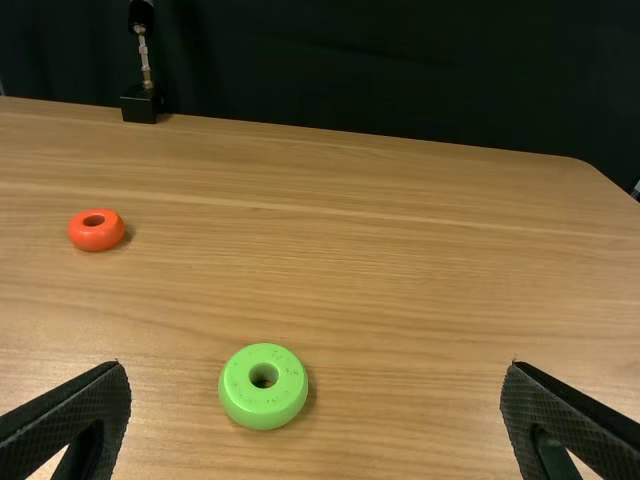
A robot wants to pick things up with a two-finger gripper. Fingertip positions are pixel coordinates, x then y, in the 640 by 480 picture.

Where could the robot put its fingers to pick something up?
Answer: [[55, 245], [138, 228]]

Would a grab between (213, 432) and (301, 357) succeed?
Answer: Yes

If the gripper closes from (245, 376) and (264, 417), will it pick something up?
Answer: No

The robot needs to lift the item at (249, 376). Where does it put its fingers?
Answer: [[201, 391], [323, 394]]

